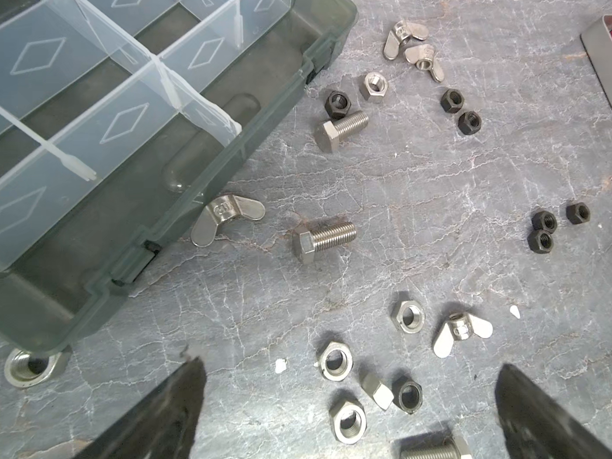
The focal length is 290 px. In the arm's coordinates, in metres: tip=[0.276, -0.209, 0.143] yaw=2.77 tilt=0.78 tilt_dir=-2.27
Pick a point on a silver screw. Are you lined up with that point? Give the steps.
Silver screw: at (445, 453)
Where the gripper would land if it went straight down: (290, 331)
Gap right in the image ≈ 0.116 m
Gap up in the image ≈ -0.083 m
Image right, in the arm's axes = (cos(yaw), sin(yaw)) = (cos(2.77), sin(2.77)) = (-0.932, 0.363)
Image up, in the arm's axes = (-sin(yaw), cos(yaw)) = (-0.363, -0.932)
Move = gap right × image right + gap up × image up = 0.116 × (-0.932, 0.363) + (-0.083) × (-0.363, -0.932) = (-0.078, 0.119) m
Goal = tip + move = (0.276, -0.209) + (-0.078, 0.119) = (0.198, -0.090) m
Distance to move = √((-0.078)² + 0.119²) = 0.142 m
Lined up (within 0.02 m)? 0.142 ≥ 0.02, so no
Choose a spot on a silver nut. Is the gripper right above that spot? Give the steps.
Silver nut: at (346, 413)
Where the gripper would land if it went straight down: (290, 331)
Gap right in the image ≈ 0.043 m
Gap up in the image ≈ -0.055 m
Image right, in the arm's axes = (cos(yaw), sin(yaw)) = (cos(2.77), sin(2.77)) = (-0.932, 0.363)
Image up, in the arm's axes = (-sin(yaw), cos(yaw)) = (-0.363, -0.932)
Move = gap right × image right + gap up × image up = 0.043 × (-0.932, 0.363) + (-0.055) × (-0.363, -0.932) = (-0.020, 0.067) m
Goal = tip + move = (0.276, -0.209) + (-0.020, 0.067) = (0.256, -0.142) m
Distance to move = √((-0.020)² + 0.067²) = 0.070 m
Lined up (within 0.02 m)? 0.070 ≥ 0.02, so no
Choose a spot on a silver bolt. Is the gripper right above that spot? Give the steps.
Silver bolt: at (335, 131)
Where the gripper would land if it went straight down: (290, 331)
Gap right in the image ≈ 0.027 m
Gap up in the image ≈ 0.147 m
Image right, in the arm's axes = (cos(yaw), sin(yaw)) = (cos(2.77), sin(2.77)) = (-0.932, 0.363)
Image up, in the arm's axes = (-sin(yaw), cos(yaw)) = (-0.363, -0.932)
Move = gap right × image right + gap up × image up = 0.027 × (-0.932, 0.363) + 0.147 × (-0.363, -0.932) = (-0.079, -0.127) m
Goal = tip + move = (0.276, -0.209) + (-0.079, -0.127) = (0.197, -0.336) m
Distance to move = √((-0.079)² + (-0.127)²) = 0.150 m
Lined up (within 0.02 m)? 0.150 ≥ 0.02, so no
